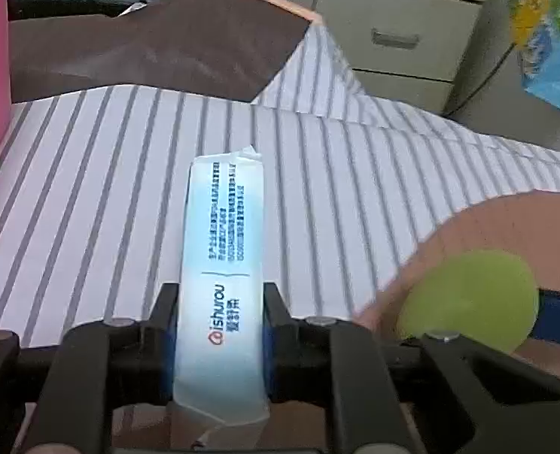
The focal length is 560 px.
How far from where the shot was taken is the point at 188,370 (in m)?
0.119

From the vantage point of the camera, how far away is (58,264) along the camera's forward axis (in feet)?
0.635

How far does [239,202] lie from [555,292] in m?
0.119

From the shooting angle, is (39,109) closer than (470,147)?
Yes

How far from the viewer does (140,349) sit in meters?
0.105

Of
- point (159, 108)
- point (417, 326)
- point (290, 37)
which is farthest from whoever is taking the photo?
point (290, 37)

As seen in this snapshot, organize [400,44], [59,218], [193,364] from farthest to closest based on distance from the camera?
[400,44] → [59,218] → [193,364]

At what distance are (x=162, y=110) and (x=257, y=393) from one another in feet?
0.617

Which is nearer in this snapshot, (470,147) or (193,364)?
(193,364)

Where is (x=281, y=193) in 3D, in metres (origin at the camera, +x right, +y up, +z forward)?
(0.001, 0.015, 0.251)

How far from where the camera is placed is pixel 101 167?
23.4 centimetres

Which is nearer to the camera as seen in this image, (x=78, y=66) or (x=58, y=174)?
(x=58, y=174)

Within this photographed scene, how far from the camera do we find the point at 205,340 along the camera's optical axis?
0.125 metres

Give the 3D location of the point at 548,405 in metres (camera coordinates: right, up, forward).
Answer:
(0.039, -0.026, 0.071)

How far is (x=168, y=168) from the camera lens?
24.4cm

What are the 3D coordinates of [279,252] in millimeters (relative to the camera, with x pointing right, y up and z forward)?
(0, -10, 226)

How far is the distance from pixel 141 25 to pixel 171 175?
0.650 ft

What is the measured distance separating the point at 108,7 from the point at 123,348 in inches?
26.81

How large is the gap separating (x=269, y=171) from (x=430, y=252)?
8.3 cm

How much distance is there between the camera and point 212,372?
0.391 ft

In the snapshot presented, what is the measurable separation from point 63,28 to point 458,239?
0.306m

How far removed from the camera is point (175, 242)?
0.710 feet

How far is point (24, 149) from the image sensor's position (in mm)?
229
